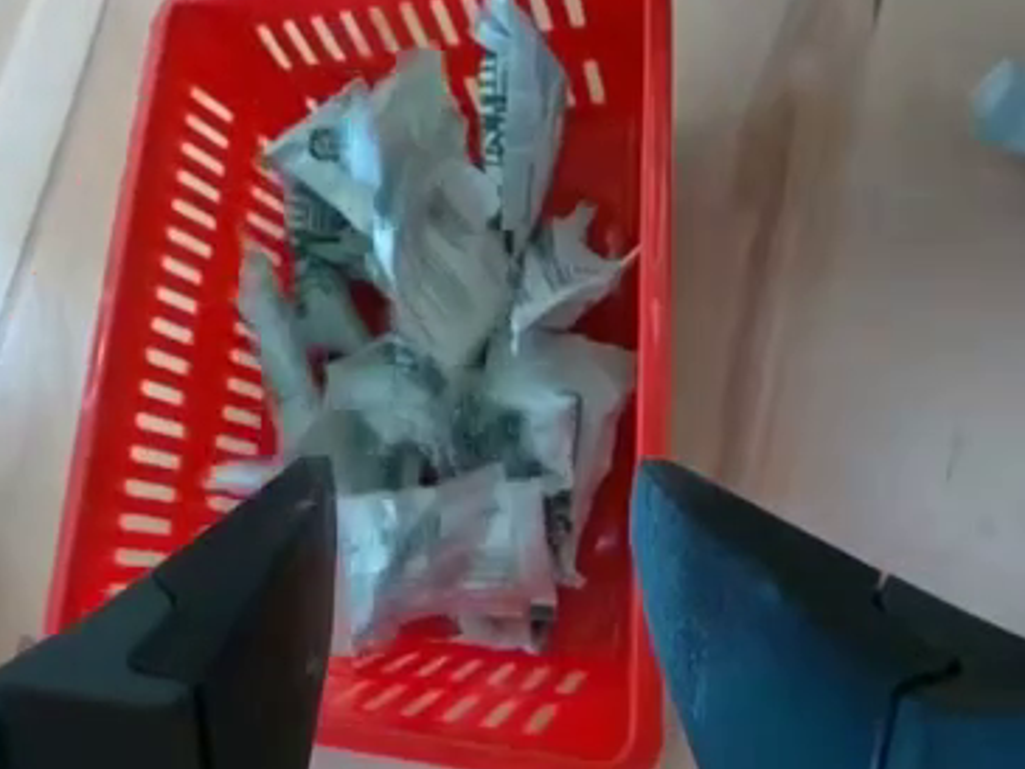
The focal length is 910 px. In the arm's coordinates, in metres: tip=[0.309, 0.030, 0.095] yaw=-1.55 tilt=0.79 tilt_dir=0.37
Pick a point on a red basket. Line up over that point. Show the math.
Red basket: at (549, 719)
Going straight down, the gripper lands at: (592, 583)
Offset right in the image ≈ -0.005 m
Offset up in the image ≈ -0.026 m
Image right, in the arm's axes = (cos(yaw), sin(yaw)) = (cos(-1.55), sin(-1.55)) = (0.021, -1.000)
Image up, in the arm's axes = (-sin(yaw), cos(yaw)) = (1.000, 0.021)
Move = offset right × image right + offset up × image up = -0.005 × (0.021, -1.000) + (-0.026) × (1.000, 0.021) = (-0.026, 0.004) m
New position = tip + move = (0.309, 0.030) + (-0.026, 0.004) = (0.283, 0.034) m
Distance to move = √((-0.026)² + 0.004²) = 0.026 m
Already lined up (within 0.02 m)? 0.026 ≥ 0.02, so no
